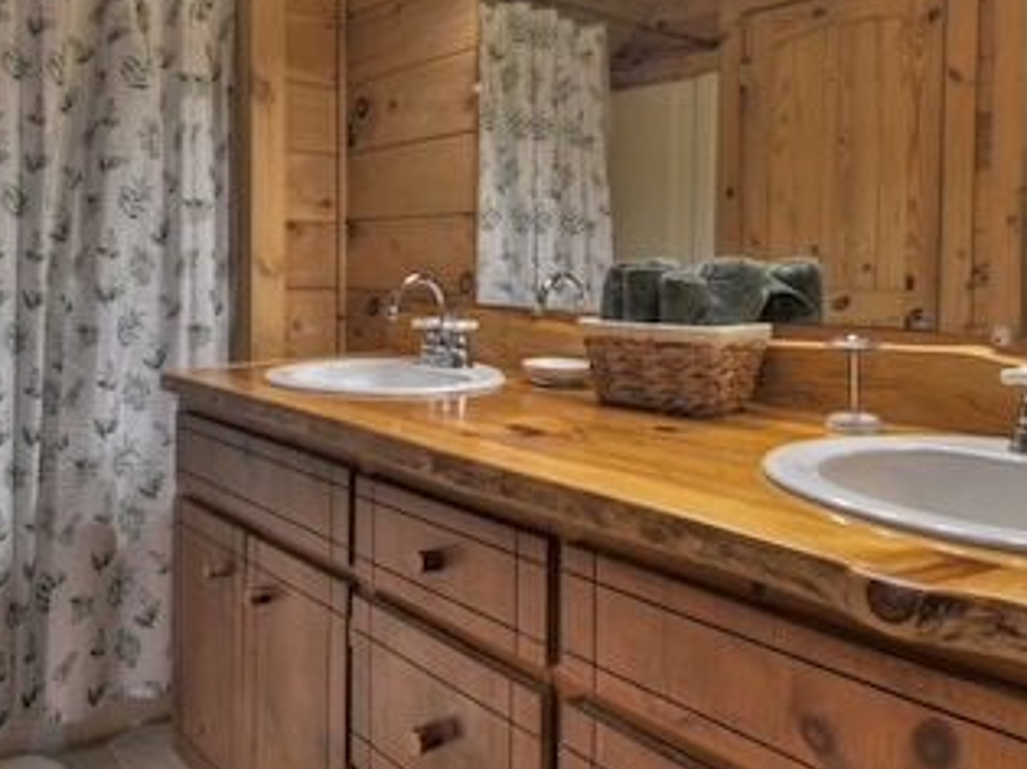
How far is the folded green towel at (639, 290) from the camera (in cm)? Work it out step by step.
Edges: (608, 268), (678, 267)
Actual size ≈ 10.8 cm
Apparent size = √((678 - 608)² + (268 - 267)²) = 70 px
Focal length ≈ 910 px
Depth = focal length × actual size / apparent size = 910 × 10.8 / 70 = 140.4 cm
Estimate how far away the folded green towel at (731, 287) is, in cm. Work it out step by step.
Edges: (695, 277), (766, 277)
Actual size ≈ 10.5 cm
Apparent size = 766 - 695 = 71 px
Depth = focal length × actual size / apparent size = 910 × 10.5 / 71 = 134.6 cm
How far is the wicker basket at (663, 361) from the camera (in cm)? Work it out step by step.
Edges: (579, 326), (772, 333)
Actual size ≈ 27.3 cm
Apparent size = √((772 - 579)² + (333 - 326)²) = 193 px
Depth = focal length × actual size / apparent size = 910 × 27.3 / 193 = 128.7 cm
